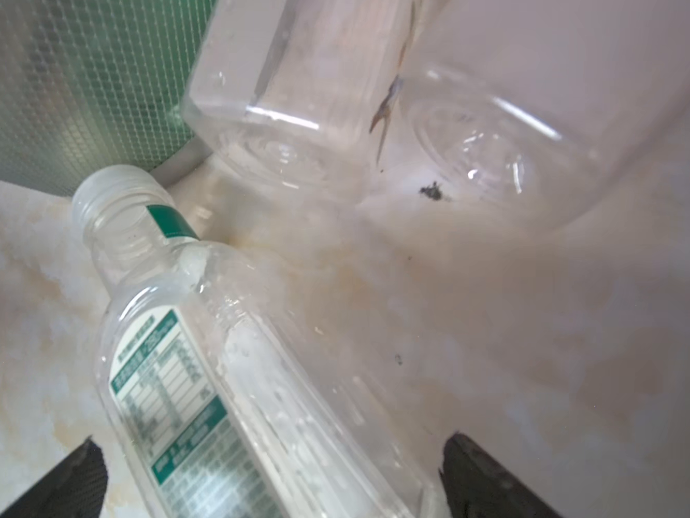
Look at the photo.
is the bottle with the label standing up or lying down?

lying down

Please compute the straight-line distance between the point at x=143, y=135 and the point at pixel x=5, y=69.

5.0 cm.

How far does the camera sit from the point at x=49, y=375?

16.2 cm.

How far is the point at x=467, y=475 from me, looking through this camera?

9.3 cm.

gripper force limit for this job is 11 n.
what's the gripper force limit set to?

the gripper force limit is 11 n.

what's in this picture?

a few clear plastic containers sit on a pale marbled surface, with a textured green object in the corner and dark gripper tips at the bottom edge.

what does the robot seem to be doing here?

probably picking up an empty bottle

